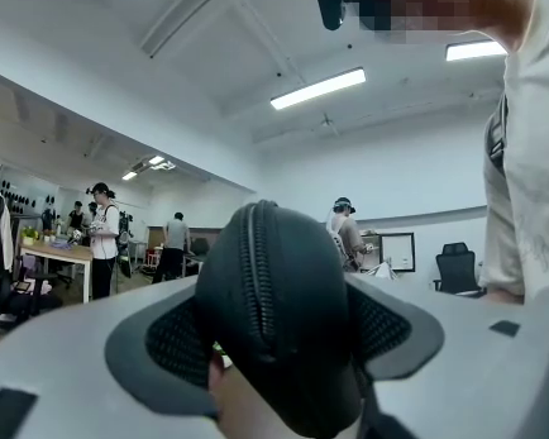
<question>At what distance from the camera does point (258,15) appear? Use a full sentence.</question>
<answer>From the viewpoint of this photo, point (258,15) is 1.212 metres away.</answer>
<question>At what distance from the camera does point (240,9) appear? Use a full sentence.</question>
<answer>From the viewpoint of this photo, point (240,9) is 1.228 metres away.</answer>
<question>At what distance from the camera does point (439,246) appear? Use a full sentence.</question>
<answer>From the viewpoint of this photo, point (439,246) is 2.295 metres away.</answer>
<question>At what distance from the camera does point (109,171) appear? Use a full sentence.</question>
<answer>From the viewpoint of this photo, point (109,171) is 4.469 metres away.</answer>
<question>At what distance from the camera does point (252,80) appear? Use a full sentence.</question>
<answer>From the viewpoint of this photo, point (252,80) is 2.398 metres away.</answer>
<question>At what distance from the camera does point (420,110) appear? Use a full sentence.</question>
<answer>From the viewpoint of this photo, point (420,110) is 2.290 metres away.</answer>
